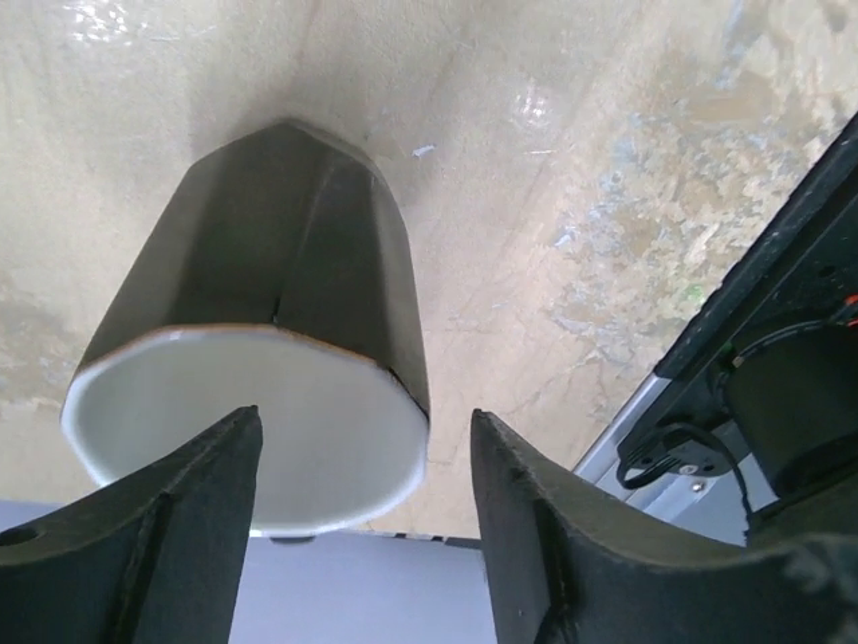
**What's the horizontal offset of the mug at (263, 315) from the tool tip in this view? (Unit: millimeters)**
left: 17 millimetres

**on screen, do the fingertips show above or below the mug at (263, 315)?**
below

